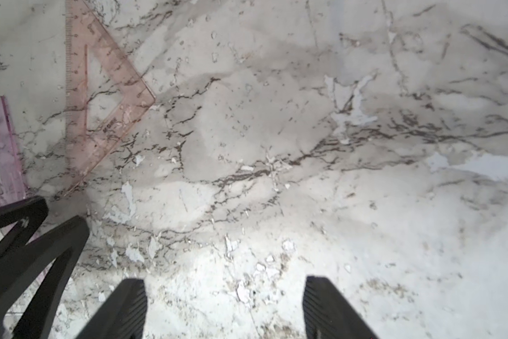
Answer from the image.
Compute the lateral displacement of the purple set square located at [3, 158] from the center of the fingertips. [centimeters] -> left: 14.9
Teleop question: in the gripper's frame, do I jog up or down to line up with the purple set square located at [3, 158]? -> down
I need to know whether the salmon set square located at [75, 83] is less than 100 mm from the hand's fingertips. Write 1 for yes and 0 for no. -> 0
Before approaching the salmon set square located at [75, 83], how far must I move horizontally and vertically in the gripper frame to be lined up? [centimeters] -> left: 8.7, then up: 2.9
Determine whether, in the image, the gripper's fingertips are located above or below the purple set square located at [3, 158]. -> below
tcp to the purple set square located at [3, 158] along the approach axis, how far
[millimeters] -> 113
